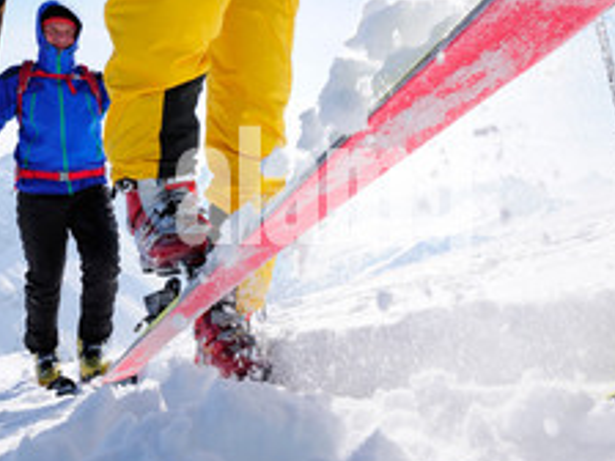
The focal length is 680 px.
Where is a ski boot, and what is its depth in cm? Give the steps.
Location: (166, 226)
Edges: (149, 182), (185, 270)
Size in pixels = √((185 − 149)² + (270 − 182)²) = 95 px
True size ≈ 22.8 cm
Distance from the camera = focal length × true size ÷ size in pixels = 680 × 22.8 ÷ 95 = 163.2 cm
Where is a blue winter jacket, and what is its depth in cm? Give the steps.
Location: (50, 122)
Edges: (39, 9), (64, 193)
Size in pixels = √((64 − 39)² + (193 − 9)²) = 186 px
True size ≈ 83.2 cm
Distance from the camera = focal length × true size ÷ size in pixels = 680 × 83.2 ÷ 186 = 304.2 cm
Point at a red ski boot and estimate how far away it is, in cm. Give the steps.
Location: (231, 344)
Edges: (207, 311), (256, 380)
Size in pixels = √((256 − 207)² + (380 − 311)²) = 85 px
True size ≈ 21.9 cm
Distance from the camera = focal length × true size ÷ size in pixels = 680 × 21.9 ÷ 85 = 175.2 cm
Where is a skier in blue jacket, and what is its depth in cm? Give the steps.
Location: (59, 190)
Edges: (45, 4), (72, 388)
Size in pixels = √((72 − 45)² + (388 − 4)²) = 385 px
True size ≈ 173.0 cm
Distance from the camera = focal length × true size ÷ size in pixels = 680 × 173.0 ÷ 385 = 305.6 cm
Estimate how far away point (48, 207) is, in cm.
303.7
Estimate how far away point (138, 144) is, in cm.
161.5
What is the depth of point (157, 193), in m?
1.626
